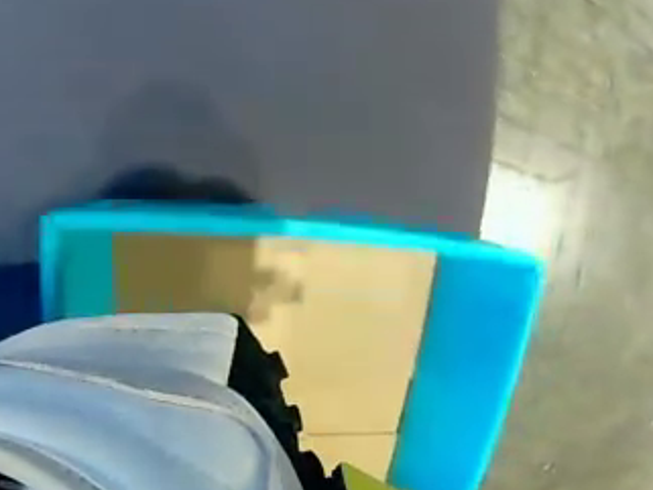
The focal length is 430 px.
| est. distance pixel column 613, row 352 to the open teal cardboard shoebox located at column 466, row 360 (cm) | 187.2 |
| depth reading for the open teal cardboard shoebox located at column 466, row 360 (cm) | 32.9 |
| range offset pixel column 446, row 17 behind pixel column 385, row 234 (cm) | 13.0 |
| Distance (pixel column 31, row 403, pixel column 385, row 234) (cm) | 18.9 |
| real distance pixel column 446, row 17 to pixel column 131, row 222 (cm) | 33.9 |
